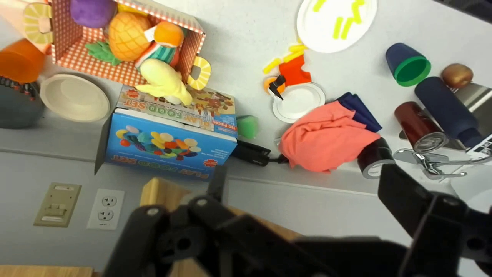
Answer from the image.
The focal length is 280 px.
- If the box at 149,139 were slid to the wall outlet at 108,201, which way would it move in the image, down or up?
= down
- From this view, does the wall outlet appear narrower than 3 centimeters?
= no
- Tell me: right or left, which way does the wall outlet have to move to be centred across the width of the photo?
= right
